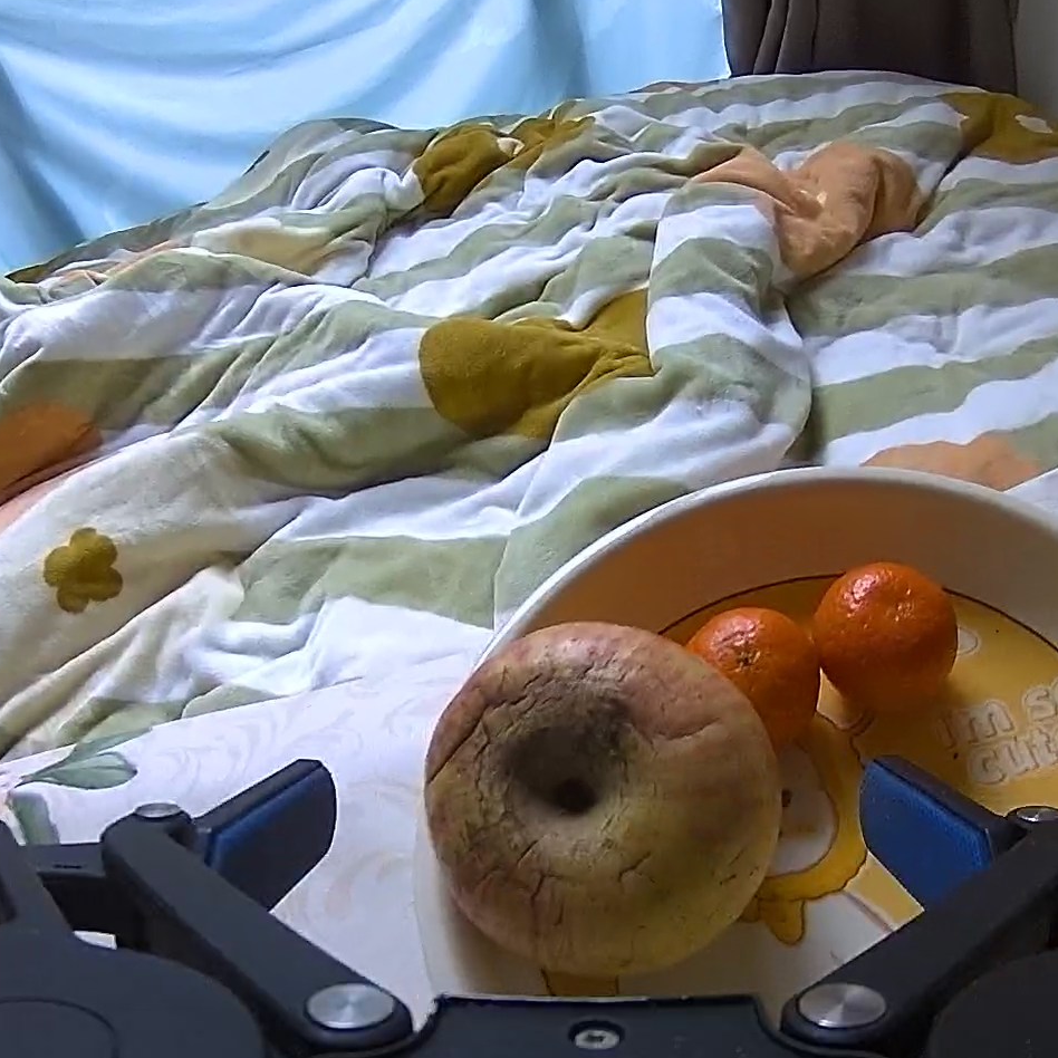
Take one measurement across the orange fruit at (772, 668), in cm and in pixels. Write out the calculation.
True size: about 3.3 cm
Edge pixels: (723, 612), (812, 714)
Apparent size = sqrt((812 - 723)^2 + (714 - 612)^2) = 135 px
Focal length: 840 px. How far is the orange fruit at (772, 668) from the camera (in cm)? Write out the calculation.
Depth = focal length * true size / apparent size = 840 * 3.3 / 135 = 20.5 cm
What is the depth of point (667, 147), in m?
0.811
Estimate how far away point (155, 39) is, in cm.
95.3
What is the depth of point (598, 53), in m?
1.154
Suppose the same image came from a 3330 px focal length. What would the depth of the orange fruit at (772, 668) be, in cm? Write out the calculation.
Depth = focal length * true size / apparent size = 3330 * 3.3 / 135 = 81.4 cm
